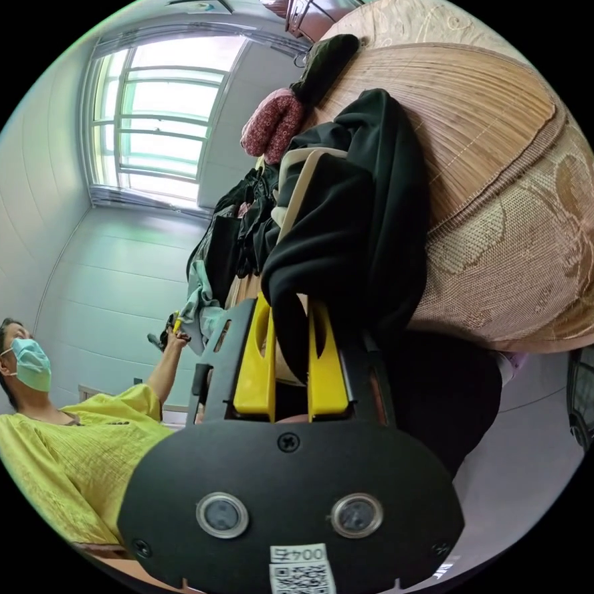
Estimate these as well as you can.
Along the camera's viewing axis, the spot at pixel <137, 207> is 243.7 cm out.
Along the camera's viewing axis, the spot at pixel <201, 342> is 107.3 cm out.
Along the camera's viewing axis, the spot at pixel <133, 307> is 202.2 cm out.
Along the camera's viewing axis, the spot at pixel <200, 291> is 103.6 cm out.
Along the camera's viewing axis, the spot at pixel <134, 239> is 233.1 cm out.
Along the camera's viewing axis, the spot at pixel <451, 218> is 10.9 cm out.
